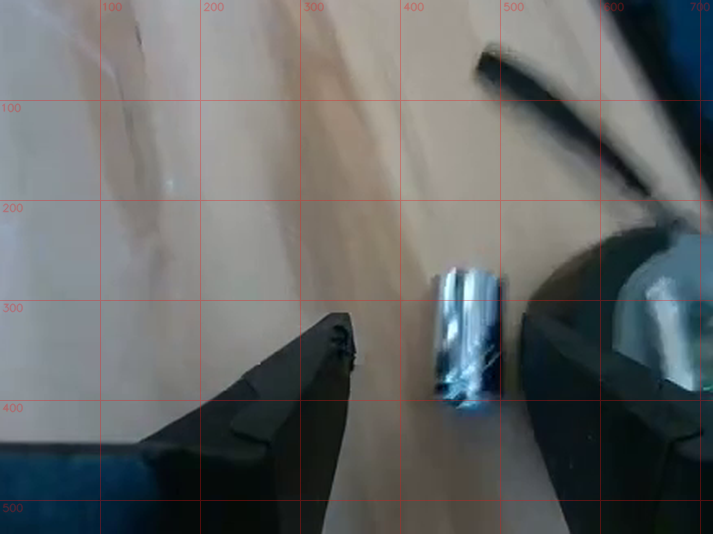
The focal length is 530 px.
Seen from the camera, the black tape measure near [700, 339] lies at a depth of 10.4 cm.
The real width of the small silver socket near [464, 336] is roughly 1.4 cm.
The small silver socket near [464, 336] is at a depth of 11.1 cm.
